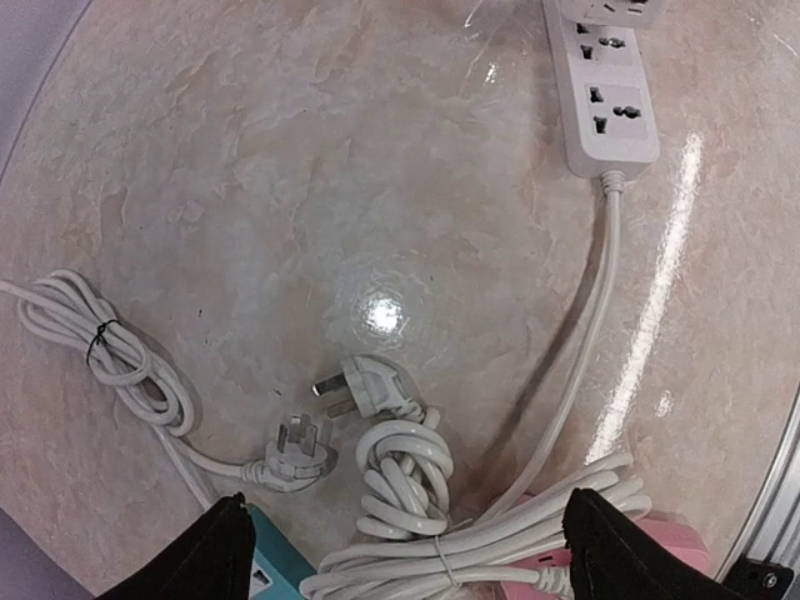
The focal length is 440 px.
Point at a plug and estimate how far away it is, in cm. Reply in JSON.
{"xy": [381, 388], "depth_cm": 23.0}
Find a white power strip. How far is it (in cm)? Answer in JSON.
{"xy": [606, 106], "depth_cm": 21.3}
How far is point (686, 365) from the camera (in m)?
0.227
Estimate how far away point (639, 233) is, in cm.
23.6
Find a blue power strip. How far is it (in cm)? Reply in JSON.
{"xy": [281, 568], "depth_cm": 22.3}
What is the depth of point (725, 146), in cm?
23.1
